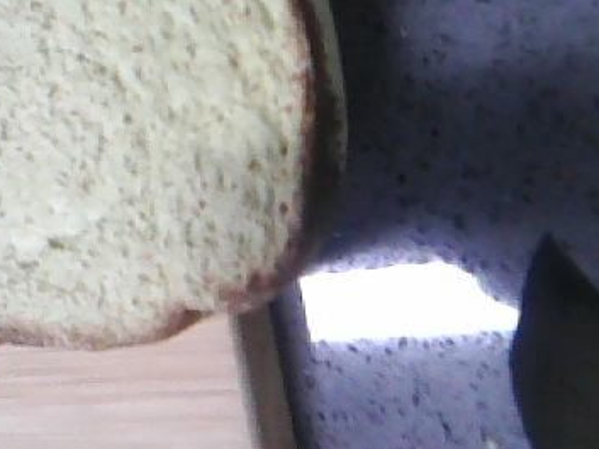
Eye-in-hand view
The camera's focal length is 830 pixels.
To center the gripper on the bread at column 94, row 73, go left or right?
left
